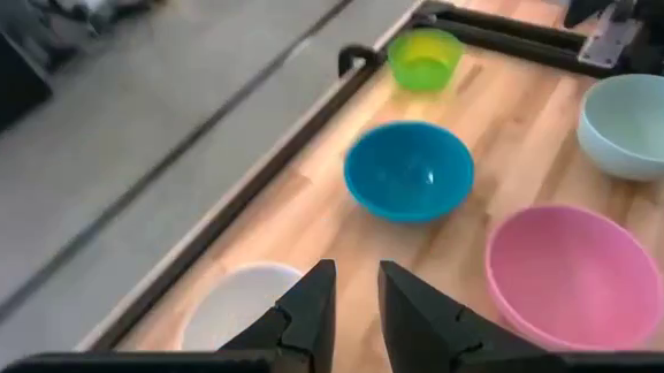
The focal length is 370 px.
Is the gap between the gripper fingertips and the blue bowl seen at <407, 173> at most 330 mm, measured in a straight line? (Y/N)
N
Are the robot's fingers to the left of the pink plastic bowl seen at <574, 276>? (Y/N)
Y
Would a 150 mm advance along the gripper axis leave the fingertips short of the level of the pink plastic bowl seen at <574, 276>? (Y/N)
Y
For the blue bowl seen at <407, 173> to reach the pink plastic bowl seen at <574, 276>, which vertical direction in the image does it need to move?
down
